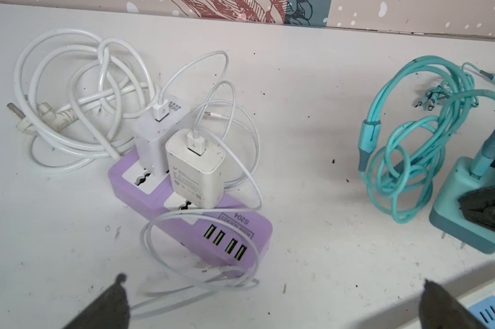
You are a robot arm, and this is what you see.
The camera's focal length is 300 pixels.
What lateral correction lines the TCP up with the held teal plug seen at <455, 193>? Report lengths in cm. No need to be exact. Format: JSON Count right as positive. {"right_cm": 11}
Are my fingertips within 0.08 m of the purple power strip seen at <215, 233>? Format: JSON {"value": false}
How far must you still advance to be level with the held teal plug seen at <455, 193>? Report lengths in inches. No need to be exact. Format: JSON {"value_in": 3}
